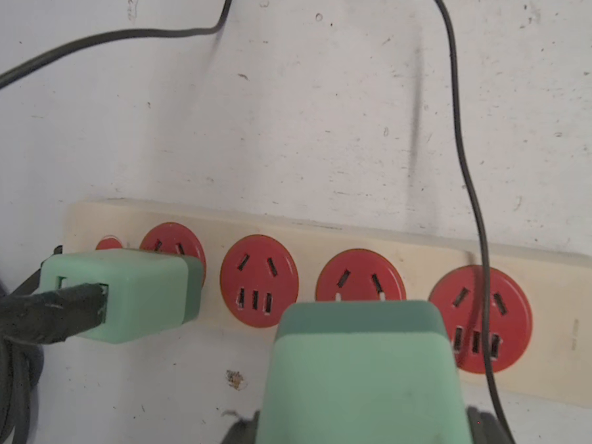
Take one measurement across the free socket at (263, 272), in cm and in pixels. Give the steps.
Physical size ≈ 3.6 cm
Opposite edges: (231, 312), (285, 247)
Apparent size = sqrt((285 - 231)^2 + (312 - 247)^2) = 85 px
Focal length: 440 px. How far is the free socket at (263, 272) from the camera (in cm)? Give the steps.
Distance = focal length * physical size / apparent size = 440 * 3.6 / 85 = 18.6 cm
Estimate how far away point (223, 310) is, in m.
0.191
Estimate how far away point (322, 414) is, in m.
0.077
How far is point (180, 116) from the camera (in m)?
0.232
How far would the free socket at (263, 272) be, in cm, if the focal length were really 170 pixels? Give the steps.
Distance = focal length * physical size / apparent size = 170 * 3.6 / 85 = 7.2 cm
